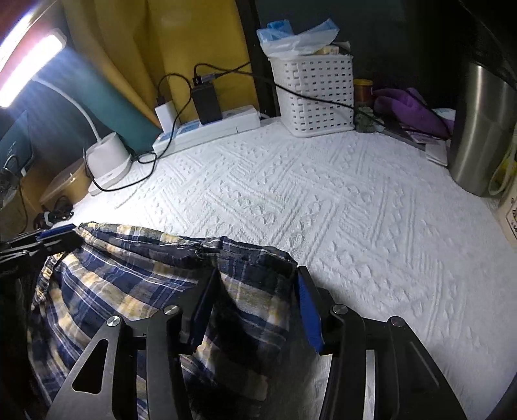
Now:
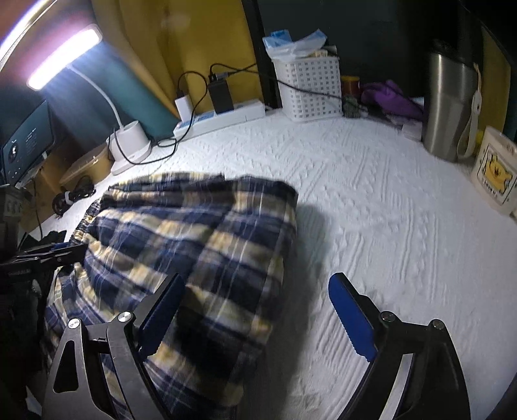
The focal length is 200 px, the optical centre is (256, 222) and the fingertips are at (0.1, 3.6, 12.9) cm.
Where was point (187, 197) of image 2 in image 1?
[158, 266]
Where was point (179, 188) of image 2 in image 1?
[148, 255]
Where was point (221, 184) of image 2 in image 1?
[197, 259]
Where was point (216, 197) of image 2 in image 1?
[191, 273]
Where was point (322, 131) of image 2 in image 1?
[330, 151]
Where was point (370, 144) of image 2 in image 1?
[391, 172]
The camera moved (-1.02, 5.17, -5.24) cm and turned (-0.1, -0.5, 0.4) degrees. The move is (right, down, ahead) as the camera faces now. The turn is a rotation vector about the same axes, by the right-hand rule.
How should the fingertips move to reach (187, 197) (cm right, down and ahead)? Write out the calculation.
In image 1: (158, 266)
Lens distortion: too large to triangulate
Depth by eye ≈ 16.4 cm
Right of the camera ≈ -5.9 cm
Down from the camera ≈ -2.1 cm
From the fingertips = (right, down, depth) − fingertips = (-5.9, -2.1, 16.4) − (0.1, 3.6, 12.9) = (-6.0, -5.7, 3.5) cm
Would the fingertips close on that exact spot? no
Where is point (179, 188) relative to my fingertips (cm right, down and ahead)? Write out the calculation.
In image 1: (148, 255)
Lens distortion: too large to triangulate
Depth by eye ≈ 16.4 cm
Right of the camera ≈ -6.7 cm
Down from the camera ≈ -2.9 cm
From the fingertips = (right, down, depth) − fingertips = (-6.7, -2.9, 16.4) − (0.1, 3.6, 12.9) = (-6.8, -6.5, 3.5) cm
Would the fingertips close on that exact spot? no
